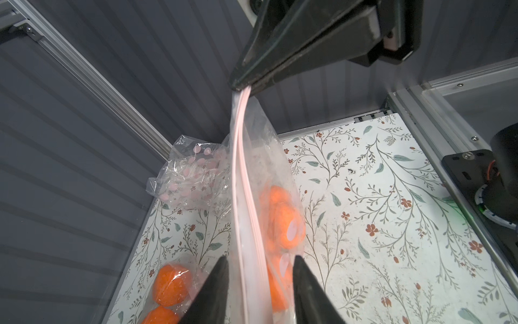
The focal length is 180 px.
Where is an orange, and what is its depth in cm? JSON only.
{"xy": [173, 280], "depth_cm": 33.4}
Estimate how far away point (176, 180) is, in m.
0.59
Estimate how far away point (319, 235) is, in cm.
34.6
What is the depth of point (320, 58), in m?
0.10
